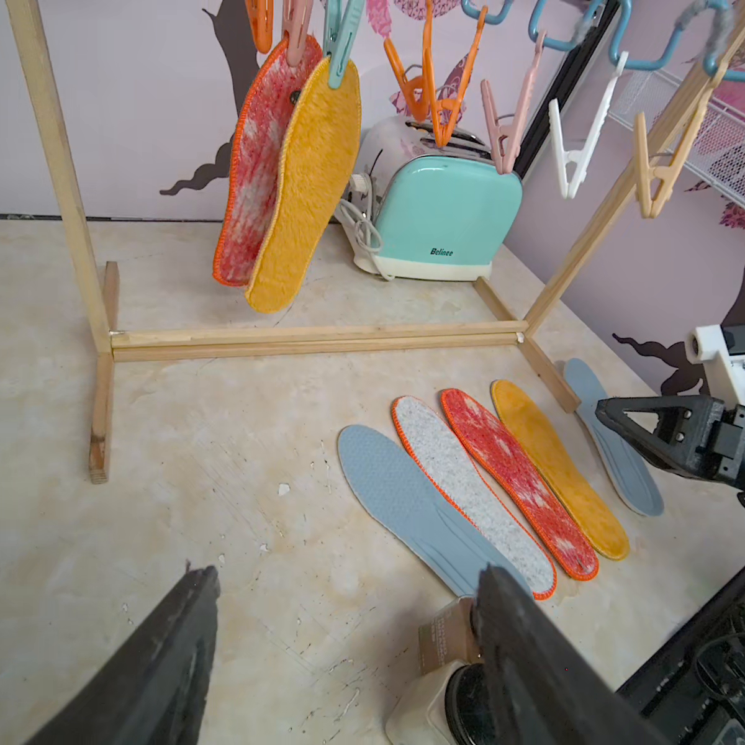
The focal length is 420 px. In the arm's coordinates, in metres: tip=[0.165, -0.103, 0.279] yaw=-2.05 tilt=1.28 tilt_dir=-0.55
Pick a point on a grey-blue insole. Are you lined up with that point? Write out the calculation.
Grey-blue insole: pixel (395, 492)
Where the gripper would land if it went straight down: (240, 740)
Offset right in the picture ≈ 0.128 m
Offset up in the picture ≈ 0.187 m
Picture right, in the arm's axes = (cos(yaw), sin(yaw)) = (cos(-2.05), sin(-2.05)) = (-0.461, -0.887)
Picture up, in the arm's axes = (-sin(yaw), cos(yaw)) = (0.887, -0.461)
Move = offset right × picture right + offset up × picture up = 0.128 × (-0.461, -0.887) + 0.187 × (0.887, -0.461) = (0.107, -0.200) m
Goal = tip + move = (0.165, -0.103) + (0.107, -0.200) = (0.272, -0.303) m
Length of the move = √(0.107² + (-0.200)²) = 0.227 m
Lined up (within 0.02 m)? 0.227 ≥ 0.02, so no
